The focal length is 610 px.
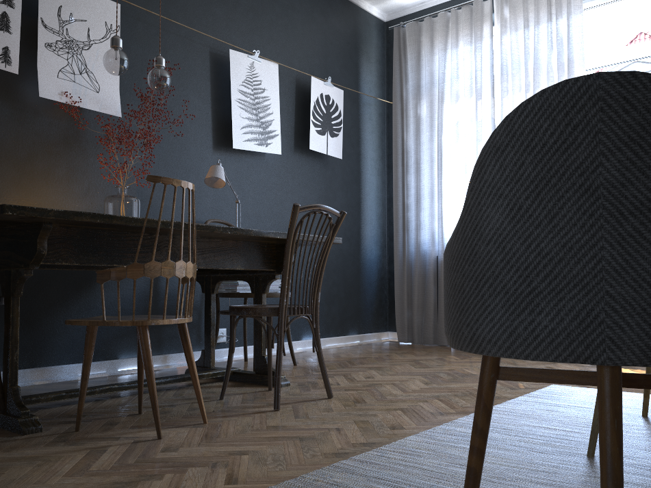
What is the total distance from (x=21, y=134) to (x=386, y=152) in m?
3.32

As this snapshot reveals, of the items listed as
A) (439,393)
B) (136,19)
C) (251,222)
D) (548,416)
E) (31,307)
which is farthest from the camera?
(251,222)

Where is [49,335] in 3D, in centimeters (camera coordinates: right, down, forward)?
(-142, 47, 310)

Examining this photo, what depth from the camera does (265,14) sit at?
446cm

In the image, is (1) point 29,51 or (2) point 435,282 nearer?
(1) point 29,51

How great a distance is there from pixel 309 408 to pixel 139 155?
195cm

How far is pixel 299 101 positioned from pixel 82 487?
369cm

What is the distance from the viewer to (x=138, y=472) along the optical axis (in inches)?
61.4

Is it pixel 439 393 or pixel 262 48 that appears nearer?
pixel 439 393

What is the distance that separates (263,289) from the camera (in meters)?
3.02

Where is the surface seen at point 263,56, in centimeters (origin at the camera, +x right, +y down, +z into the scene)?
(-45, -136, 442)

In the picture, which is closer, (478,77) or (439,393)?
(439,393)

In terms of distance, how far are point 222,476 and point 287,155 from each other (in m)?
3.29

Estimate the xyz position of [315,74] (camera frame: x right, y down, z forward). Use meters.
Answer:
(-0.08, -1.35, 4.88)

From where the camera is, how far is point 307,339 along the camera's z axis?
15.2 ft

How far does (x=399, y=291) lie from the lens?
17.1ft

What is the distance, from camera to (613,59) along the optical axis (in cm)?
459

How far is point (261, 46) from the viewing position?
4414 millimetres

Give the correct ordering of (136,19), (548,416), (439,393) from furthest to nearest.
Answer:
1. (136,19)
2. (439,393)
3. (548,416)

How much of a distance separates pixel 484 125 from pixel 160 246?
10.6 feet

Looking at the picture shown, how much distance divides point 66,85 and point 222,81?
3.94ft

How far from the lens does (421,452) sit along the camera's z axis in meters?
1.73

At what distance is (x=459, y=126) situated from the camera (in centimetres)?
499
